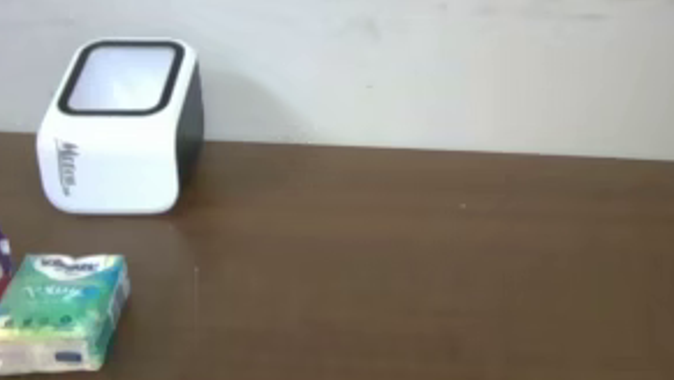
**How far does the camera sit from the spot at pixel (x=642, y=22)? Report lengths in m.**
0.564 m

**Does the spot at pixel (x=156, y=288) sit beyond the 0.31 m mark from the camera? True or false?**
True

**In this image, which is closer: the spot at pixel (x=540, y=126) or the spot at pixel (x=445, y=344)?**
The spot at pixel (x=445, y=344)

